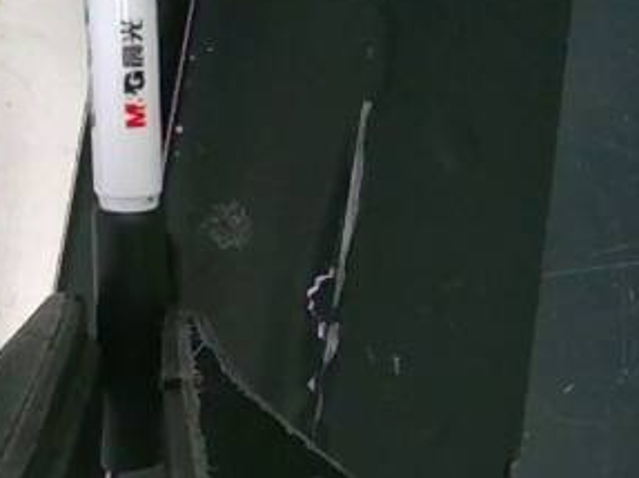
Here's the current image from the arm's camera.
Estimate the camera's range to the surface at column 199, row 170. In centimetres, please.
31.6 cm
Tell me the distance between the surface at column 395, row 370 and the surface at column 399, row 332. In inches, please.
0.5 in
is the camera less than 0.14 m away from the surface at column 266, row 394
no
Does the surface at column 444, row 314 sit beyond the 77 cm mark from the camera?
no
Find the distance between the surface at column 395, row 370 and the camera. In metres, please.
0.328 m
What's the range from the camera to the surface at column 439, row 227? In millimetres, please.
337 mm
